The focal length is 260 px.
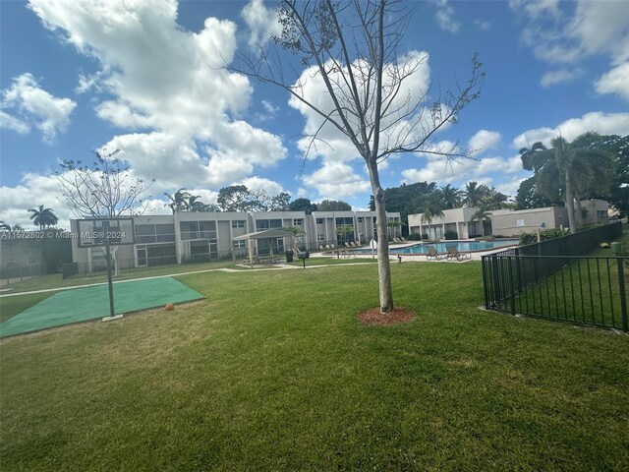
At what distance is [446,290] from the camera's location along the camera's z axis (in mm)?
6996

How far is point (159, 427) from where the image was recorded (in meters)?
2.72

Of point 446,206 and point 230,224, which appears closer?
point 230,224

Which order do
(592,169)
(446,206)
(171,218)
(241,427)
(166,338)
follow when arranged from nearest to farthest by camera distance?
(241,427) < (166,338) < (592,169) < (171,218) < (446,206)

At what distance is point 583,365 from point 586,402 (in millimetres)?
828

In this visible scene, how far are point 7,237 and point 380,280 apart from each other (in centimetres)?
4139

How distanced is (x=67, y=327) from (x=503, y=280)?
1070cm

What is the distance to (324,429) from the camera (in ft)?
8.11

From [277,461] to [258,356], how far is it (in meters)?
2.05

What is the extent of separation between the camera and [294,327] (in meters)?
5.22

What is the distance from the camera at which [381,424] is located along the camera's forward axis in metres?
2.46

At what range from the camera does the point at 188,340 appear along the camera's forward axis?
17.1 feet

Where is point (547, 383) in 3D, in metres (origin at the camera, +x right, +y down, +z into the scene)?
(2.53, 1.60, 2.84)

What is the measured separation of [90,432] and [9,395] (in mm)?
2168

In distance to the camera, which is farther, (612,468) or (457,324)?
(457,324)

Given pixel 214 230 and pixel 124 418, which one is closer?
pixel 124 418

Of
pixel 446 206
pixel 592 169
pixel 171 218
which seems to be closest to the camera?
pixel 592 169

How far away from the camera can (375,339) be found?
4309mm

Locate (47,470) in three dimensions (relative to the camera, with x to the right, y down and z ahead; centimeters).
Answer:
(-238, 209, 234)

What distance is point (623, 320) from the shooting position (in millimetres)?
3875

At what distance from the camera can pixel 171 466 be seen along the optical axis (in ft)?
7.33

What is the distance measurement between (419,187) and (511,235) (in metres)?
39.6

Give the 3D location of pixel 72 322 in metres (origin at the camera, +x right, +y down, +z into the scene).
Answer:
(-6.89, 2.45, 7.46)
